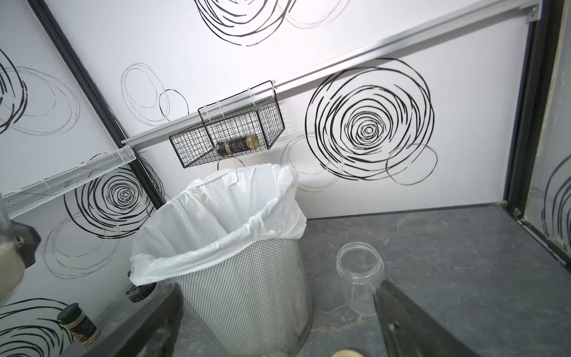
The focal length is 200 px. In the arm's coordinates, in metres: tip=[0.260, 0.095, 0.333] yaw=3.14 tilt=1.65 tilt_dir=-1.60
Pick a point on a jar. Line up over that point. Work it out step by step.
Jar: at (359, 262)
Spot straight below the gripper: below the image
Gap right in the image ≈ 0.082 m
Gap up in the image ≈ 0.244 m
Image right, in the arm's axes = (cos(yaw), sin(yaw)) = (cos(3.14), sin(3.14)) = (-1.000, 0.002)
Image up, in the arm's axes = (-sin(yaw), cos(yaw)) = (-0.002, -1.000)
Move = gap right × image right + gap up × image up = 0.082 × (-1.000, 0.002) + 0.244 × (-0.002, -1.000) = (-0.082, -0.244) m
New position = tip + move = (0.260, 0.095) + (-0.082, -0.244) = (0.178, -0.149) m
Length of the move = √((-0.082)² + (-0.244)²) = 0.257 m
Already lined up (within 0.02 m)? 0.257 ≥ 0.02, so no
